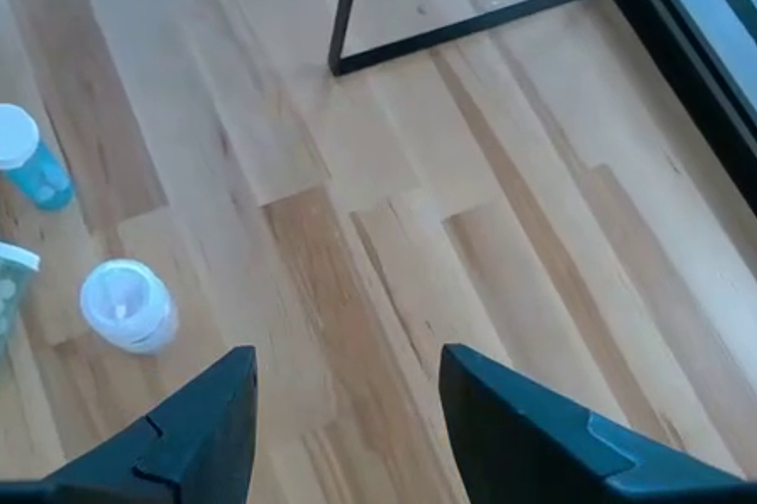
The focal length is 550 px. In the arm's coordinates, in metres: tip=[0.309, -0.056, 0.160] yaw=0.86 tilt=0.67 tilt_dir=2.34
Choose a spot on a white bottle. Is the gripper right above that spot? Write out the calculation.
White bottle: pixel (127, 305)
Spot straight below the gripper: (303, 414)
Offset right in the picture ≈ -0.074 m
Offset up in the picture ≈ 0.038 m
Picture right, in the arm's axes = (cos(yaw), sin(yaw)) = (cos(0.86), sin(0.86)) = (0.652, 0.758)
Picture up, in the arm's axes = (-sin(yaw), cos(yaw)) = (-0.758, 0.652)
Move = offset right × picture right + offset up × picture up = -0.074 × (0.652, 0.758) + 0.038 × (-0.758, 0.652) = (-0.077, -0.031) m
New position = tip + move = (0.309, -0.056) + (-0.077, -0.031) = (0.232, -0.087) m
Length of the move = √((-0.077)² + (-0.031)²) = 0.083 m
Lined up (within 0.02 m)? 0.083 ≥ 0.02, so no
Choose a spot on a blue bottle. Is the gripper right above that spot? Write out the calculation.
Blue bottle: pixel (2, 134)
Spot straight below the gripper: (303, 414)
Offset right in the picture ≈ -0.131 m
Offset up in the picture ≈ 0.110 m
Picture right, in the arm's axes = (cos(yaw), sin(yaw)) = (cos(0.86), sin(0.86)) = (0.652, 0.758)
Picture up, in the arm's axes = (-sin(yaw), cos(yaw)) = (-0.758, 0.652)
Move = offset right × picture right + offset up × picture up = -0.131 × (0.652, 0.758) + 0.110 × (-0.758, 0.652) = (-0.169, -0.028) m
New position = tip + move = (0.309, -0.056) + (-0.169, -0.028) = (0.140, -0.084) m
Length of the move = √((-0.169)² + (-0.028)²) = 0.171 m
Lined up (within 0.02 m)? 0.171 ≥ 0.02, so no
